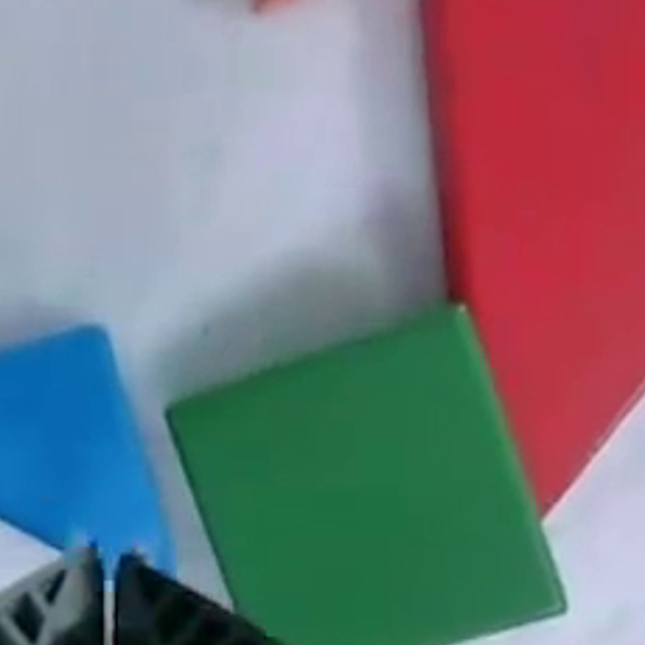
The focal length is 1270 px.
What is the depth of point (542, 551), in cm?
13.3
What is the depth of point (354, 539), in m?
0.134
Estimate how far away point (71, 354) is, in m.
0.134
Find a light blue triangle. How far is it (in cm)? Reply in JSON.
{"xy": [15, 438], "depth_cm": 13.4}
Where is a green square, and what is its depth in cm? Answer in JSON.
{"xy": [368, 489], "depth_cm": 13.4}
